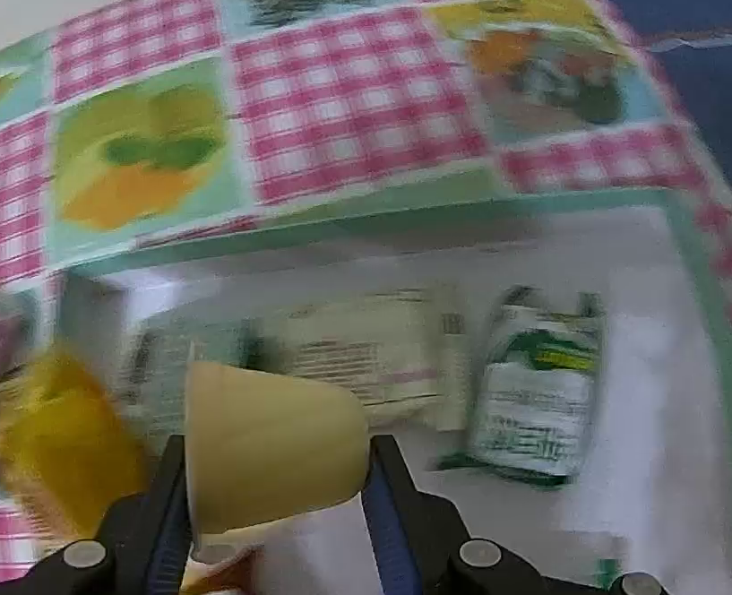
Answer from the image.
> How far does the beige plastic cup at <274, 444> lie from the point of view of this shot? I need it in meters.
About 0.104 meters.
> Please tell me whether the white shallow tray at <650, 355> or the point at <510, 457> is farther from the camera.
The white shallow tray at <650, 355> lies farther out.
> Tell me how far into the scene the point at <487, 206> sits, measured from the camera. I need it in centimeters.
About 23.2 centimeters from the camera.
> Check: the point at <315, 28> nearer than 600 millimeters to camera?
yep
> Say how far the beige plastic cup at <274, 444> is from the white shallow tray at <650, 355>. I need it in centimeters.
Just about 18.7 centimeters.
